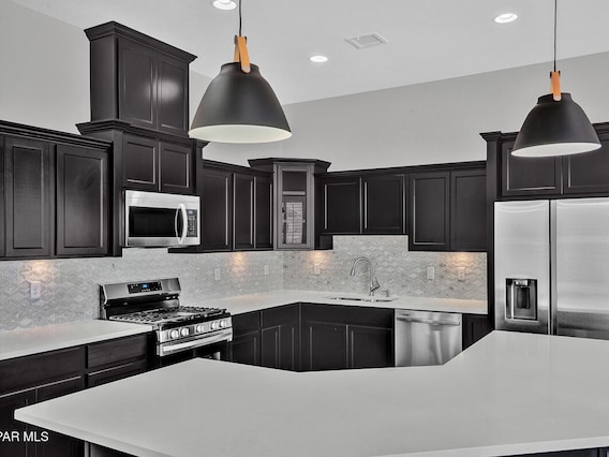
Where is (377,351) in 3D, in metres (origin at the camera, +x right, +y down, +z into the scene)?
(0.68, 1.13, 4.85)

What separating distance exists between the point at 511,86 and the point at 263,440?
4.37 meters

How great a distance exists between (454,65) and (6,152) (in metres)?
3.64

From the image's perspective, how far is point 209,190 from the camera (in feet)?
15.4

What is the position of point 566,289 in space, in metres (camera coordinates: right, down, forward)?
(1.98, 0.46, 3.93)

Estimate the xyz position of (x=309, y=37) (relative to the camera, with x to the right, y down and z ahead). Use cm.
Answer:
(4, -147, 405)

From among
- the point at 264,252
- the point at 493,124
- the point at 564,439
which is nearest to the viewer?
the point at 564,439

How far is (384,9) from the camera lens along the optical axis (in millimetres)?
3545

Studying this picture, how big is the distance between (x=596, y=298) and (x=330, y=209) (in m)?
2.64

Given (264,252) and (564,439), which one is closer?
(564,439)

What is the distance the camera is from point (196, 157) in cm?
441

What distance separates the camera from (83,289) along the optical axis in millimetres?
3899

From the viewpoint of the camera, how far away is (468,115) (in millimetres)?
5091

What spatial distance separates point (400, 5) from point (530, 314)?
8.22 feet

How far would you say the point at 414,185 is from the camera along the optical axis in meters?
5.02

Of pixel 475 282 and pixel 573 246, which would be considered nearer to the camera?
pixel 573 246

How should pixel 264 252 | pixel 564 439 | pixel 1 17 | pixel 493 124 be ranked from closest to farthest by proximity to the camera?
pixel 564 439, pixel 1 17, pixel 493 124, pixel 264 252

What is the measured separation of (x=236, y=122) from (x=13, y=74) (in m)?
2.42

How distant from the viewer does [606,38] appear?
406cm

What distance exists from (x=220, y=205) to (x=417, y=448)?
3.64 m

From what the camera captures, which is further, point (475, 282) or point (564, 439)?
point (475, 282)

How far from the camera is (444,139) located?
5.21 meters

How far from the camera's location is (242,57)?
6.61 ft
